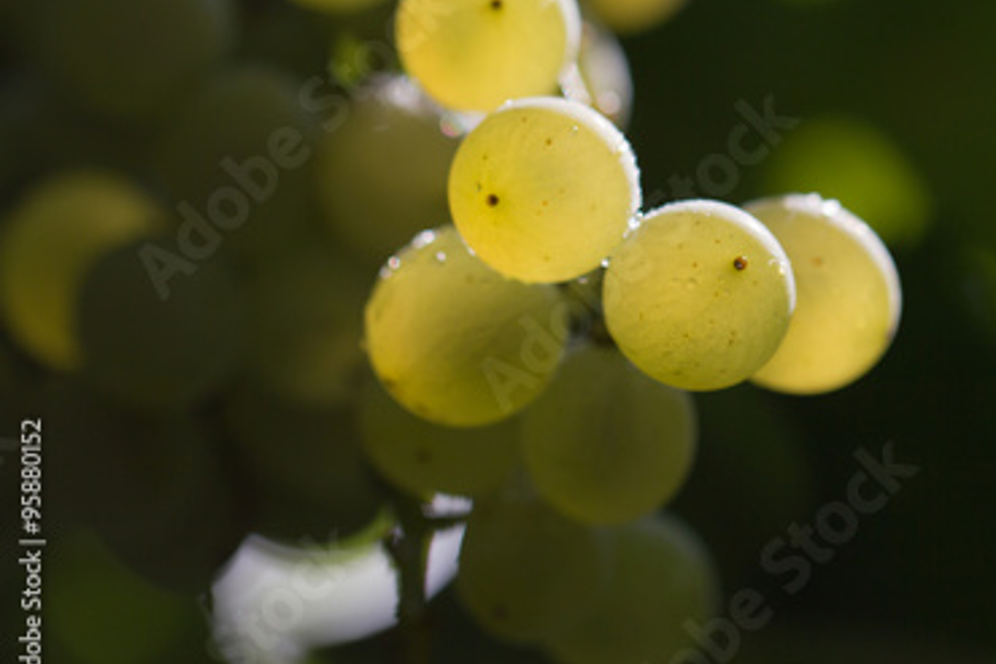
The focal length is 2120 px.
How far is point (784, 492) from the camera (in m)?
0.217
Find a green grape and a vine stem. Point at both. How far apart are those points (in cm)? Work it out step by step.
Green grape: at (460, 333), depth ≈ 16.5 cm
Vine stem: at (414, 600), depth ≈ 17.3 cm
Difference across the image ≈ 2.3 cm
Depth difference = 17.3 - 16.5 = 0.8 cm
Straight-line distance = √(difference across the image² + depth difference²) = √(2.3² + 0.8²) = 2.4 cm
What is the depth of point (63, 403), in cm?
19.9
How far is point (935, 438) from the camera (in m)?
0.223
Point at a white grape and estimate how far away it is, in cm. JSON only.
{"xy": [830, 295], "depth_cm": 16.9}
